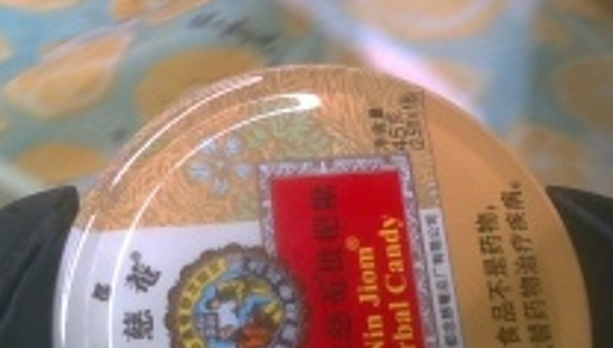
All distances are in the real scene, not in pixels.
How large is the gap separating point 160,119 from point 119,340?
0.026m

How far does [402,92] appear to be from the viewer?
81 mm

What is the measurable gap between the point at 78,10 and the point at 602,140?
0.752ft

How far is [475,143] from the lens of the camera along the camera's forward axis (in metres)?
0.080

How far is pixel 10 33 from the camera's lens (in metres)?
0.278

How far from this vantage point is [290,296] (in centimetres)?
7.2

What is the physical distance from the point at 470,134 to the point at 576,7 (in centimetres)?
17.5

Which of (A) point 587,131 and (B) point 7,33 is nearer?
(A) point 587,131

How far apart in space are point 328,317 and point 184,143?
0.086ft

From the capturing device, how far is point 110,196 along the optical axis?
0.239ft

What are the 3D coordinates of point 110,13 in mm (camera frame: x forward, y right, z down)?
(300, -94, -77)

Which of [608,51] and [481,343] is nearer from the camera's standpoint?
[481,343]

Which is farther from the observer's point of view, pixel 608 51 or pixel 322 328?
pixel 608 51

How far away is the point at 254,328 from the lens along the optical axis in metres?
0.070

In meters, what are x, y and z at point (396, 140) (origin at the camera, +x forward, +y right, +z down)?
(0.079, 0.011, -0.004)

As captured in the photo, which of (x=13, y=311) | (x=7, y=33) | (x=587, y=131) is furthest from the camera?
(x=7, y=33)

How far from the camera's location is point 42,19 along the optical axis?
0.942 feet

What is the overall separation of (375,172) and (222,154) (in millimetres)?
18

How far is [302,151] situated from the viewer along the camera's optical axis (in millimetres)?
77

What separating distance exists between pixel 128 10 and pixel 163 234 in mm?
257

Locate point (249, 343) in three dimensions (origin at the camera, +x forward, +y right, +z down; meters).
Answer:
(0.070, -0.006, 0.019)

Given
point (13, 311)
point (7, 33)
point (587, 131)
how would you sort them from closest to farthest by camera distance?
point (13, 311) → point (587, 131) → point (7, 33)

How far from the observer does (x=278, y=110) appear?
0.256 ft
